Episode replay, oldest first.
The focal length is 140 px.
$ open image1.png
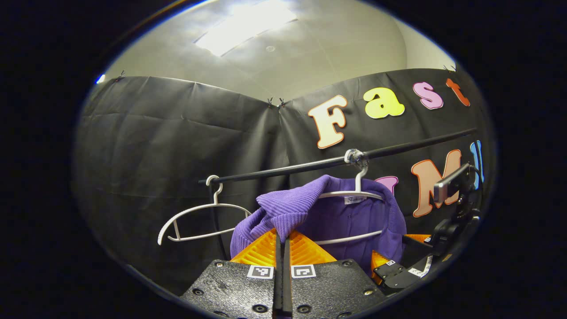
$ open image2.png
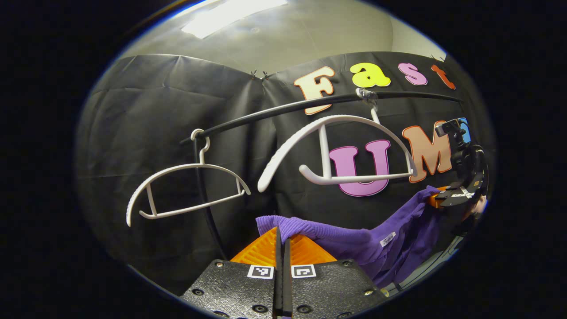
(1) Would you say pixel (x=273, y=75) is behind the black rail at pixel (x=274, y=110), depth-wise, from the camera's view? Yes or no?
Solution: yes
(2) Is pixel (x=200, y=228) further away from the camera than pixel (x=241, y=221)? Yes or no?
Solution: no
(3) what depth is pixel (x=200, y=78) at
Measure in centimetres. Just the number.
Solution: 48.6
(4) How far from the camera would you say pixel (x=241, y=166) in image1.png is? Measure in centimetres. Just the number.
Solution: 68.0
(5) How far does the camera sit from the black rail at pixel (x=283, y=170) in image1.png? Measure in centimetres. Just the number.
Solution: 28.4
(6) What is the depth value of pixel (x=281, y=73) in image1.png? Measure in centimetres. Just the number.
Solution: 143.9
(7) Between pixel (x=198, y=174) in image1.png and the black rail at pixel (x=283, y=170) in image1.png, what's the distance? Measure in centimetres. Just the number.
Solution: 42.9
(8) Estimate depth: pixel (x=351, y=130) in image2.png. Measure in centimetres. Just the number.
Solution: 62.2
